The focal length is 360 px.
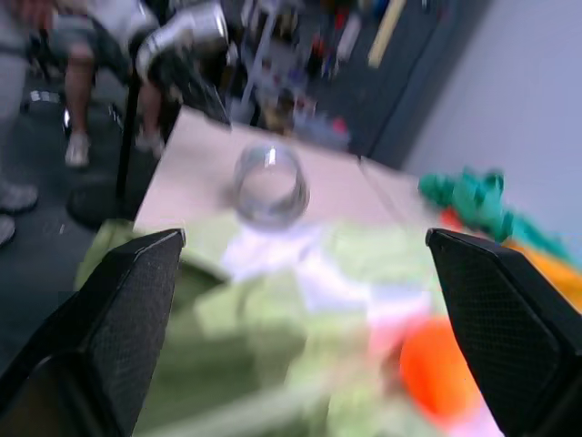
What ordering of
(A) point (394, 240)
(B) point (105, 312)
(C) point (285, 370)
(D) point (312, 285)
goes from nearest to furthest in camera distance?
(B) point (105, 312) → (C) point (285, 370) → (D) point (312, 285) → (A) point (394, 240)

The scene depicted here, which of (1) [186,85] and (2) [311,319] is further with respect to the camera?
(1) [186,85]

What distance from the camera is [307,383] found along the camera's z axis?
23.7 centimetres

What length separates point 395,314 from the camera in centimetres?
29.0

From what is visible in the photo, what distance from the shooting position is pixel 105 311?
0.06 m

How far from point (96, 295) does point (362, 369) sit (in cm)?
24.6

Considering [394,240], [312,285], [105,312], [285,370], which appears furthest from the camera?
[394,240]

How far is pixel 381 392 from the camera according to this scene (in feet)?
0.83

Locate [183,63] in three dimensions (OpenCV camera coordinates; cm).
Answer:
(-10.8, -16.0, 37.5)

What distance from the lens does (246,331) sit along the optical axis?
222 mm

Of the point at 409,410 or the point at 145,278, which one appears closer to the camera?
the point at 145,278

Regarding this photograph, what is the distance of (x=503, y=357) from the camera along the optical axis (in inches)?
2.73

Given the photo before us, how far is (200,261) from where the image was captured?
30.1 cm

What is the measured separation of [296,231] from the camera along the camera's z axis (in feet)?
1.38

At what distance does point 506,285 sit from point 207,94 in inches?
14.56

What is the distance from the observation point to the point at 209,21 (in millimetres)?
362

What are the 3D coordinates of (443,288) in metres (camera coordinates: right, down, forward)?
(0.042, 0.019, 0.097)

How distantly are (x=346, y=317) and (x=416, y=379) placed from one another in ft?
0.21

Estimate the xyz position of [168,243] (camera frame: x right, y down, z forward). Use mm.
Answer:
(-30, 7, 93)

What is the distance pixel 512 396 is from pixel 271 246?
0.32 meters

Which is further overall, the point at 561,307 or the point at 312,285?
the point at 312,285

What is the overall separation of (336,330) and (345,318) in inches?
0.56

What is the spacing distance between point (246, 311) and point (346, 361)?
3.24 inches
